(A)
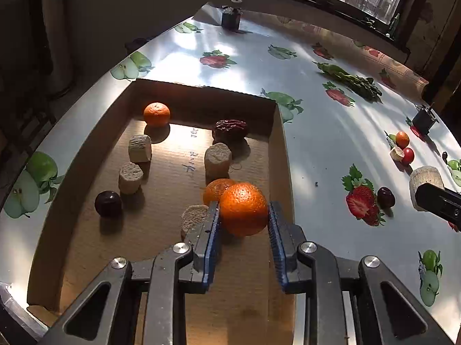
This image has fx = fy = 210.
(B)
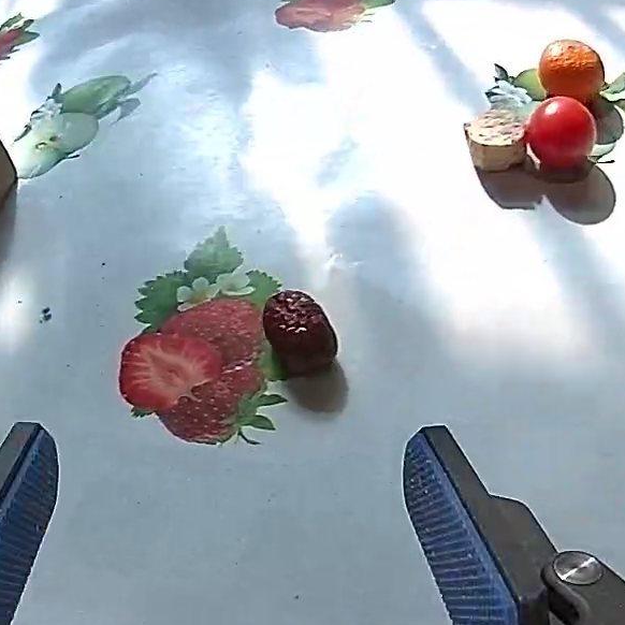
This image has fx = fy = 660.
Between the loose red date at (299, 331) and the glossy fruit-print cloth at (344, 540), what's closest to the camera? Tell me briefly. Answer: The glossy fruit-print cloth, I think.
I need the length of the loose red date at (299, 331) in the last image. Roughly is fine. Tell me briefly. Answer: Approximately 3 cm.
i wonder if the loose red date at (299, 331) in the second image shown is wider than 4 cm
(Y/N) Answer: N
